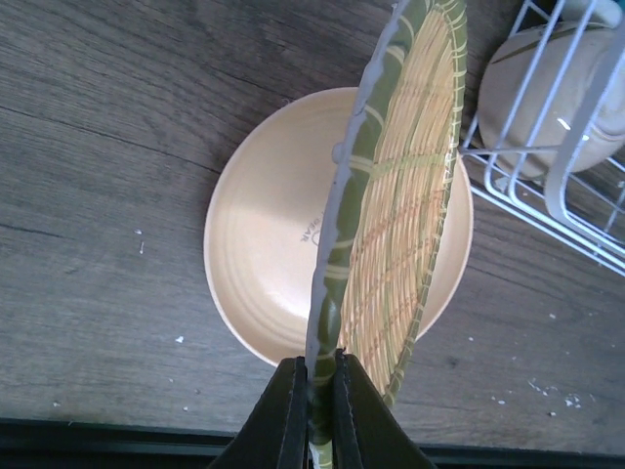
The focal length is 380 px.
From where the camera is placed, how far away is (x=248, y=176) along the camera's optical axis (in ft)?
0.788

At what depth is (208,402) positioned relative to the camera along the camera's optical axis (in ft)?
0.914

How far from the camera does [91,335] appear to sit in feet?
0.785

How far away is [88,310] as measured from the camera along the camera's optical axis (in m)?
0.235

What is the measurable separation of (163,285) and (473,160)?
0.836 ft

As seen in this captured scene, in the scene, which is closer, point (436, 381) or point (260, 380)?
point (260, 380)

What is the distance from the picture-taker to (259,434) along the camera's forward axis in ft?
0.188

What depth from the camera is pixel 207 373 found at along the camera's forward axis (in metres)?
0.273

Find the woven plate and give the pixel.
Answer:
[400, 225]

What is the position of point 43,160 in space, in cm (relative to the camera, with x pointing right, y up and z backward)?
(-15.1, 4.3, -20.9)

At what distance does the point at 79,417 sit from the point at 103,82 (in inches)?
8.32

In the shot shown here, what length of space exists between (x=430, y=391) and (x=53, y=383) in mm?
302

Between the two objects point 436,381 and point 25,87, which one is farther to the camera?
point 436,381

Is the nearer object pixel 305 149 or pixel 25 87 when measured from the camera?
pixel 25 87

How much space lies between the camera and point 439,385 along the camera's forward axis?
0.360 m

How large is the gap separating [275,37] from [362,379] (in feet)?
0.740

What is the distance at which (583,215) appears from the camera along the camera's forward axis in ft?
1.205

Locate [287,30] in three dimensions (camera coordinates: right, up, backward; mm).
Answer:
(-18, 130, -239)

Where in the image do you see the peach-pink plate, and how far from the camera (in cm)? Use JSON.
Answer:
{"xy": [265, 245], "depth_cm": 26.2}
